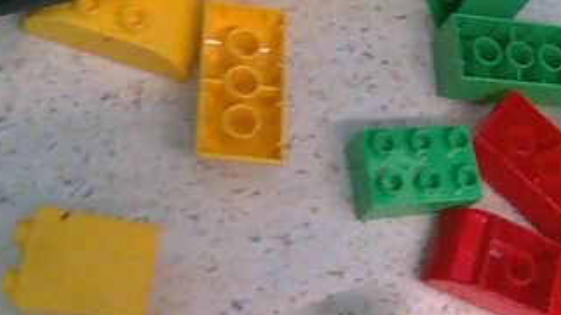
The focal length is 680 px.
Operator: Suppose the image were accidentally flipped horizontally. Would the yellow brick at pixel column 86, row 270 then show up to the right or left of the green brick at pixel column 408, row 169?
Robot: Right
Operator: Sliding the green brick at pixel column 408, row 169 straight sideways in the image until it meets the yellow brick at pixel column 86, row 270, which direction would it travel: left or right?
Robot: Left
